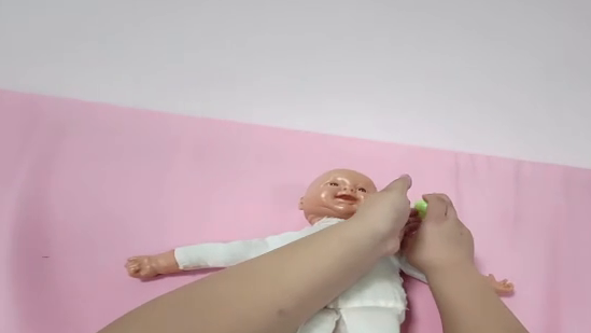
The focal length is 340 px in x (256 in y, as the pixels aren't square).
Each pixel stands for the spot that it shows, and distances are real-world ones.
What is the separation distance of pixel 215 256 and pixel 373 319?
0.793ft

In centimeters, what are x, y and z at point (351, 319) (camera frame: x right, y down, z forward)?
(4.6, 19.1, 29.4)

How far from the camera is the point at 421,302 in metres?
0.37

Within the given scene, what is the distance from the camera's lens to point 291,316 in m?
0.26

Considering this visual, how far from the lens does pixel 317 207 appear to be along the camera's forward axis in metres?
0.47

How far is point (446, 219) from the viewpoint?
40.4cm

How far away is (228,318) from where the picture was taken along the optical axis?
243mm

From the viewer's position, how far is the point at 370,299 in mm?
321

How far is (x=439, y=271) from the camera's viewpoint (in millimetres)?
341

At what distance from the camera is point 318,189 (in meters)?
0.48

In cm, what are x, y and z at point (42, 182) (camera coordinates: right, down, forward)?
(-38.6, 5.1, 69.2)

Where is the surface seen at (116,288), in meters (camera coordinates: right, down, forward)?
(-0.213, 0.195, 0.447)

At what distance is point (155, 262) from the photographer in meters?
0.46
